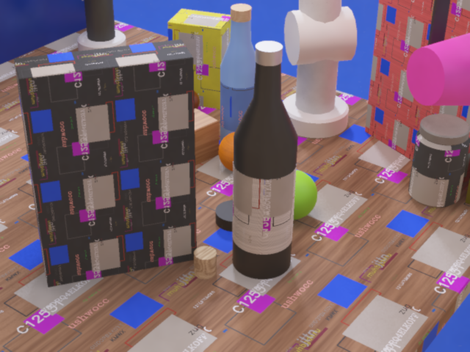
Would you say the bottle at <237, 71> lies more than 200 centimeters from where the camera is?

No.

Would you say the cylinder at <205, 262> lies more than 210 centimeters from where the camera is?

No.

Would you say the box at <111, 158> lies more than 200 centimeters from where the camera is?

No.

Would you say the spot at <421, 16> lies more than 80 centimeters from where the camera is?

Yes.

Would you say the spot at <151, 212> lies more than 50 centimeters from where the camera is?

Yes.

Would you say the jar at <439, 160> lies more than 160 centimeters from where the camera is?

No.

The spot at <384, 127> or the spot at <283, 68>: which one is farther away from the camera?

The spot at <283, 68>.

How far is the spot at <425, 190> from where the picture was taken (cm)?

118 centimeters.

